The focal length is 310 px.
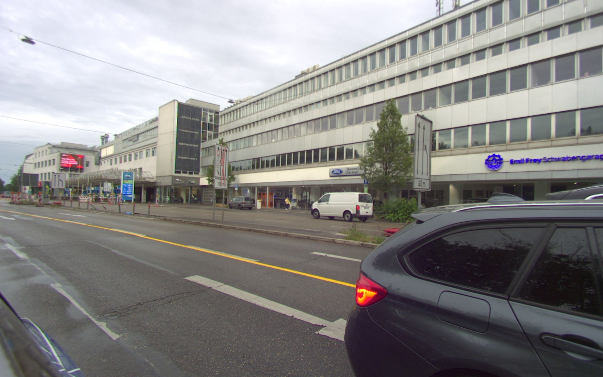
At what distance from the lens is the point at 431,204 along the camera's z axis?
6.90 feet

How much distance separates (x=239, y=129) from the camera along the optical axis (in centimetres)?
5900

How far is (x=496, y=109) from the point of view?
72.8 feet

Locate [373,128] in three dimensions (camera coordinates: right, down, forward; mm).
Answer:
(7406, -5489, 30091)

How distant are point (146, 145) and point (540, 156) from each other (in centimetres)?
7028

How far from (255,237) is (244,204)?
30.9 m

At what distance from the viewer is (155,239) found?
10.3 metres

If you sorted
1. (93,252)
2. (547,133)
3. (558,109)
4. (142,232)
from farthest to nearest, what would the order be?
(547,133) → (558,109) → (142,232) → (93,252)

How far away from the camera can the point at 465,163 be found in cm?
2353

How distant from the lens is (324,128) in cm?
4059

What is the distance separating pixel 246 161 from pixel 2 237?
38.7 meters

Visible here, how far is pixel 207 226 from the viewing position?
14.0m

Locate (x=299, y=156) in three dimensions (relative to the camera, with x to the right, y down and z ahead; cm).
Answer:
(31, -374, 3895)

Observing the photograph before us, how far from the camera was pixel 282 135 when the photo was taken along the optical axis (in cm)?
4374

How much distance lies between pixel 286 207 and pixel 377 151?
16.8 m

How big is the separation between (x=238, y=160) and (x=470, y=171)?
35.0 meters

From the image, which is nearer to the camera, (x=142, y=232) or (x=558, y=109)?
(x=142, y=232)

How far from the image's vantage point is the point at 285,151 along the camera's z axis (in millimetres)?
40675

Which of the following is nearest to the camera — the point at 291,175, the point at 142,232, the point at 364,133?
the point at 142,232

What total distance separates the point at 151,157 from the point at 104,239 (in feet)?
208

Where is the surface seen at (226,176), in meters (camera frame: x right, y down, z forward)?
(-3.55, -0.53, 15.88)

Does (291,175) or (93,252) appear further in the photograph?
(291,175)

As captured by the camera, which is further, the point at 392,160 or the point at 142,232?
the point at 392,160
